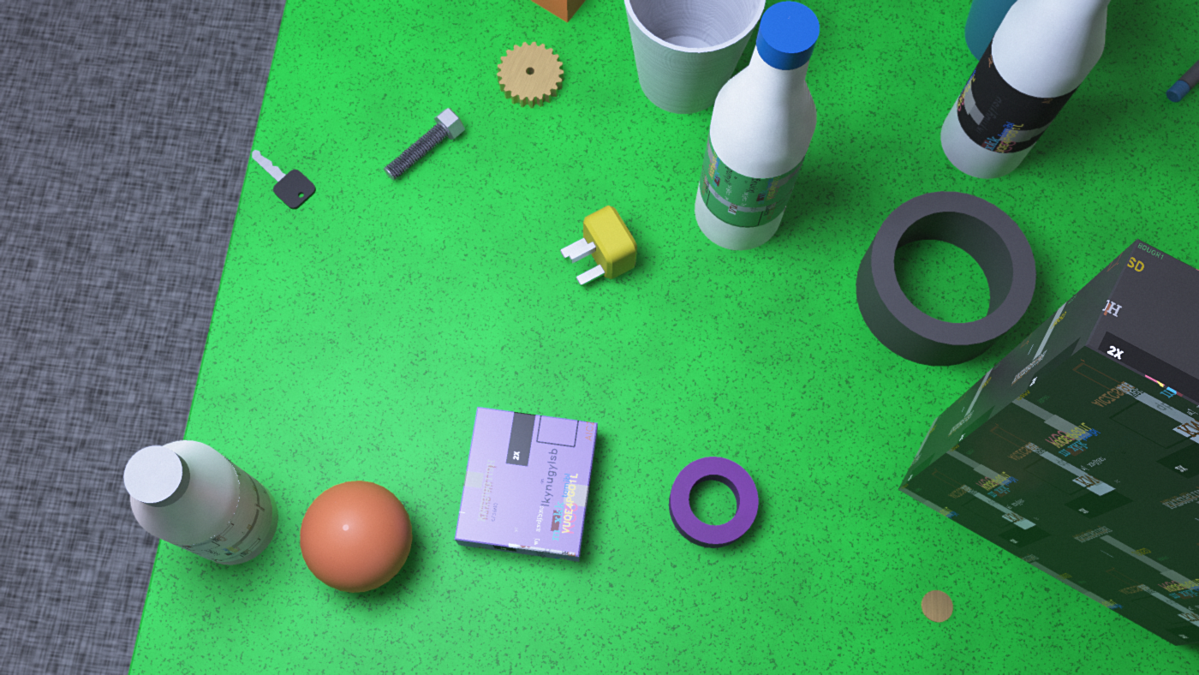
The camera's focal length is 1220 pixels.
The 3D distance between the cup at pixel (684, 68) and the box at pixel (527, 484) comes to 28cm.
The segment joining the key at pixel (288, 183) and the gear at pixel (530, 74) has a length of 18cm.
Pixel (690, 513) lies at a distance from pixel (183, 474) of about 30cm.
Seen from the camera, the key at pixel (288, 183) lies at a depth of 84cm.
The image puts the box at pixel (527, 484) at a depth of 76cm.
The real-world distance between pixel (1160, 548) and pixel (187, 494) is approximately 51cm.
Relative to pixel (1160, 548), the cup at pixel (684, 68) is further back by 15cm.
